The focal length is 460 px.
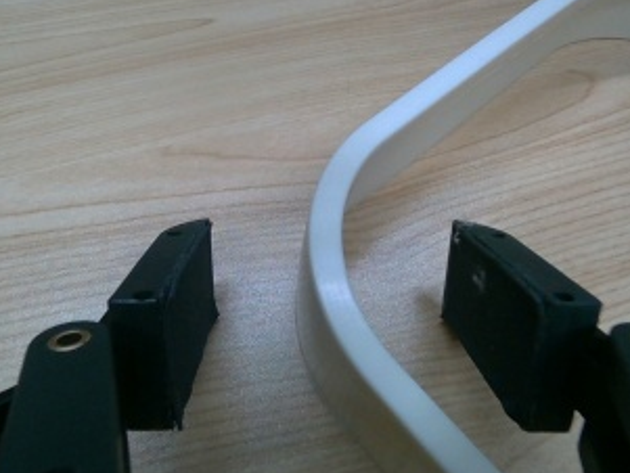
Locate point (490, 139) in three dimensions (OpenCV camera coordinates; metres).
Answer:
(0.053, -0.029, 0.140)

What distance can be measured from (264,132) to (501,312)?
8.6 cm

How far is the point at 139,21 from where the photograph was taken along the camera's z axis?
0.158 m

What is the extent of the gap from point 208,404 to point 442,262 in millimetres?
66

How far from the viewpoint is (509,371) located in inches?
2.96

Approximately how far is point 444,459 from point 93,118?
0.130 metres

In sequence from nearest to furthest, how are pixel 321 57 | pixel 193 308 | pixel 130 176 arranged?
pixel 193 308
pixel 130 176
pixel 321 57

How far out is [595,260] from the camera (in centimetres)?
12.0

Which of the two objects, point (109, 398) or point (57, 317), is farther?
point (57, 317)

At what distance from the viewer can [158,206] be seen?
120 millimetres

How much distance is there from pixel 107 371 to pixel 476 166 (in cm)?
11.3

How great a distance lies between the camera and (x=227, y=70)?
0.148 m

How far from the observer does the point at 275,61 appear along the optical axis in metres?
0.151

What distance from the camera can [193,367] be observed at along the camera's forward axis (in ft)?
0.257

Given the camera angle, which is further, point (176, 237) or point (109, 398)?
point (176, 237)

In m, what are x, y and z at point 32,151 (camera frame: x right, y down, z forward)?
(-0.083, -0.025, 0.127)

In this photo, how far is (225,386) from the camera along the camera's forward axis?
0.098m

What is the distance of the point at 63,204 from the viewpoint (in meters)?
0.119

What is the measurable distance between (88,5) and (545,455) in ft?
0.643

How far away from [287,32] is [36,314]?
0.395 feet

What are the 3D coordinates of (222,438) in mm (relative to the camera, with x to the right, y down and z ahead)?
(-19, 42, 93)

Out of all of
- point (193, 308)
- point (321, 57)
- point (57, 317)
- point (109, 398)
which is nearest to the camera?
point (109, 398)

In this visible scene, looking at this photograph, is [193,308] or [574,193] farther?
[574,193]
